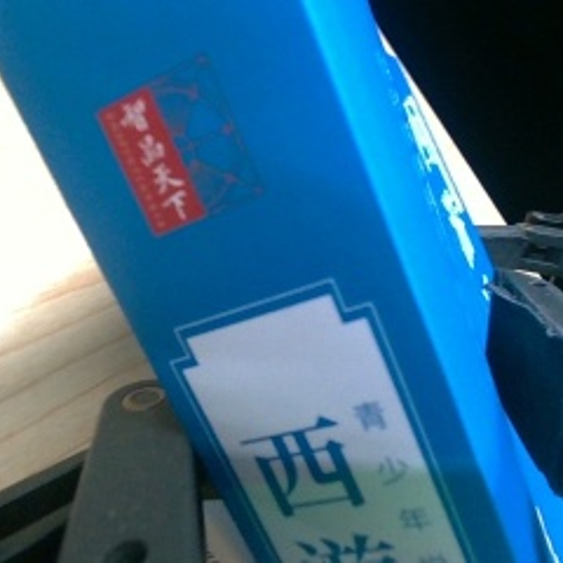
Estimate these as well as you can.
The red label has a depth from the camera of five centimetres.
